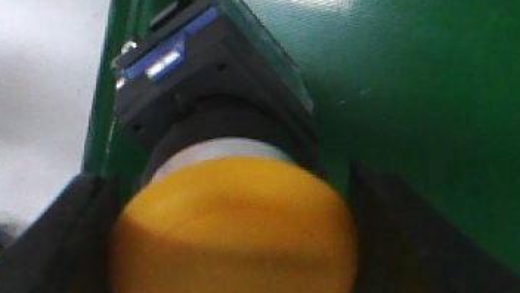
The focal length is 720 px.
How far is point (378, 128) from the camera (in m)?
0.22
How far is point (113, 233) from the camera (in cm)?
11.3
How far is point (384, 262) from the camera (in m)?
0.11
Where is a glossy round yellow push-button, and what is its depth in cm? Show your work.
Position in the image: (234, 250)
Endpoints: (110, 260), (356, 260)
Size in the image = 356 - 110 = 246 px
True size ~ 3.8 cm
Distance = focal length * true size / size in the image = 720 * 3.8 / 246 = 11.1 cm
